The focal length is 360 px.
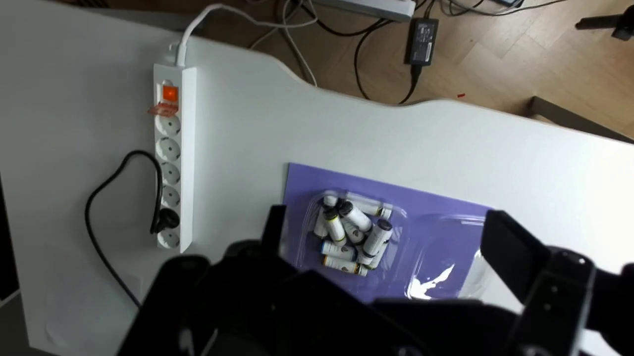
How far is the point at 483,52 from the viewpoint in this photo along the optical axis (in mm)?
1151

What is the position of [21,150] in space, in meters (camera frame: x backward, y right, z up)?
(-0.654, -0.535, 0.053)

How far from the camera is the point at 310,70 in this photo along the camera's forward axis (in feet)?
4.095

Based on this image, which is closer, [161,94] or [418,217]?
[161,94]

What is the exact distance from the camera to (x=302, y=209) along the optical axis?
609mm

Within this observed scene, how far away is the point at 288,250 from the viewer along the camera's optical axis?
648 mm

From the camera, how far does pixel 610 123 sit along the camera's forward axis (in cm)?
117.1

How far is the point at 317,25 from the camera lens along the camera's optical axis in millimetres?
1190

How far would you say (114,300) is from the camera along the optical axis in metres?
0.769

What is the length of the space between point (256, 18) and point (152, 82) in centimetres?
76.4

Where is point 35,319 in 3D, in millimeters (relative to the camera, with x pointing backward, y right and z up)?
(-830, -646, -319)

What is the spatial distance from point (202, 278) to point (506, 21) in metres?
1.284

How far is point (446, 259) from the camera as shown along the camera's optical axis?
60.3 cm

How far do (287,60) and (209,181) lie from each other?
75.7cm

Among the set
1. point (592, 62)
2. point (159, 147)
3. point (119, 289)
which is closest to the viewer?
point (159, 147)

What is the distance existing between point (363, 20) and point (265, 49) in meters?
0.344

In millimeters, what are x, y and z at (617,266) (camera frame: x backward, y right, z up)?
(-565, 464, -135)

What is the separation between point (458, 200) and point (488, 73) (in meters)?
0.789

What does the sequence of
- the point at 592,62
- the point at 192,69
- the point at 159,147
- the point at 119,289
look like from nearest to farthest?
the point at 192,69 < the point at 159,147 < the point at 119,289 < the point at 592,62

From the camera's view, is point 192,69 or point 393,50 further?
point 393,50

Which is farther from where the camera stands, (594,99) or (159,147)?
(594,99)

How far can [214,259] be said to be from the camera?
685 mm

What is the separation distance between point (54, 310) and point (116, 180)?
40.4cm
